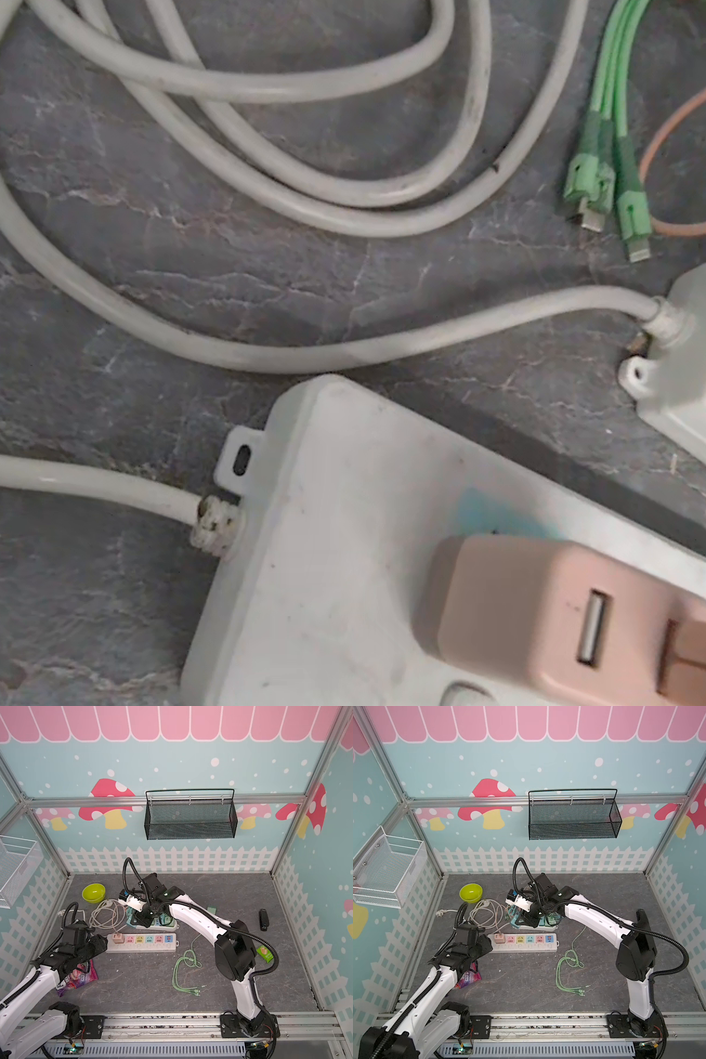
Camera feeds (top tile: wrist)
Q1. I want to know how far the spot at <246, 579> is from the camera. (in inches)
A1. 5.9 inches.

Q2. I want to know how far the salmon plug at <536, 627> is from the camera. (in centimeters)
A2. 12.5 centimeters.

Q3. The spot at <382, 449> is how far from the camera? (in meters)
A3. 0.167 meters.

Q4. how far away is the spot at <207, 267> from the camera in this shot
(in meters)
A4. 0.189 meters.

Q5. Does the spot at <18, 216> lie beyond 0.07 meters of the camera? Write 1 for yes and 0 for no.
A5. 1

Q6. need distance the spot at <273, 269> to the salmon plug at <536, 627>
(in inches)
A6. 4.4 inches.

